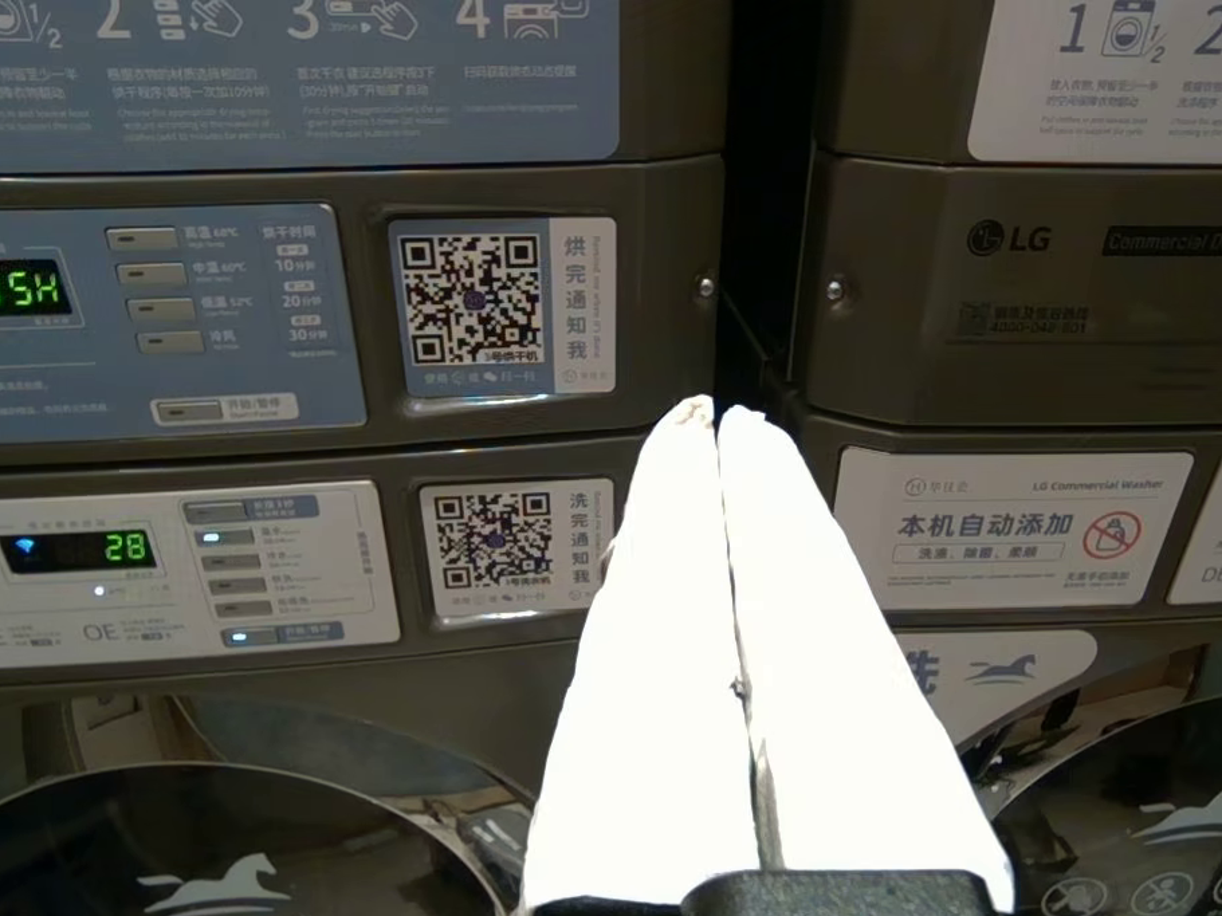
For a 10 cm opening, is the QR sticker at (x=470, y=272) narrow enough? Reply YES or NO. YES
